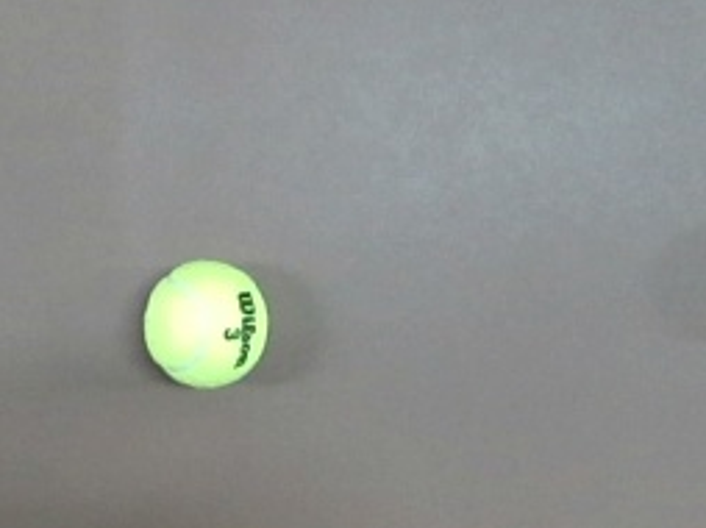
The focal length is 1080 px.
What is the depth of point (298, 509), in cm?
63.8
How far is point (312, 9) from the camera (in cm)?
59.4
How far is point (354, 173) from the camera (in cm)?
60.9
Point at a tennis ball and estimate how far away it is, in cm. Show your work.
Pixel: (204, 309)
Endpoints: (207, 262), (207, 387)
Span in the image = 387 - 262 = 125 px
Actual span ≈ 6.6 cm
Depth = focal length * actual span / span in the image = 1080 * 6.6 / 125 = 57.0 cm
